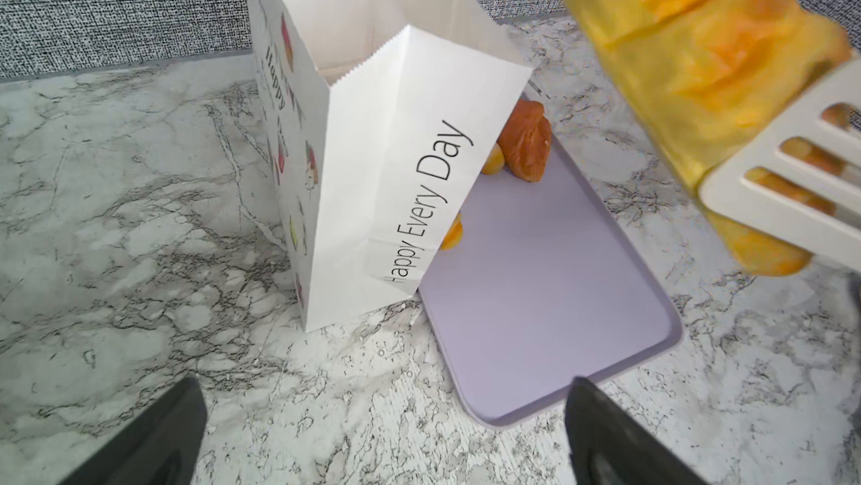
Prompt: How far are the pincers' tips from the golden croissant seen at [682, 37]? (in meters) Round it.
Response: 0.13 metres

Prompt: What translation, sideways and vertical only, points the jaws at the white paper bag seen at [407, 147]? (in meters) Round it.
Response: 0.02 metres right, 0.02 metres up

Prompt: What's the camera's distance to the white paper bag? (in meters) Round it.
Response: 0.18 metres

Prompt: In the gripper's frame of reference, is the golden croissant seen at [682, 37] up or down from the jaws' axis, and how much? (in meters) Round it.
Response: 0.08 metres up

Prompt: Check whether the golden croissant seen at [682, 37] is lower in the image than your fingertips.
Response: no

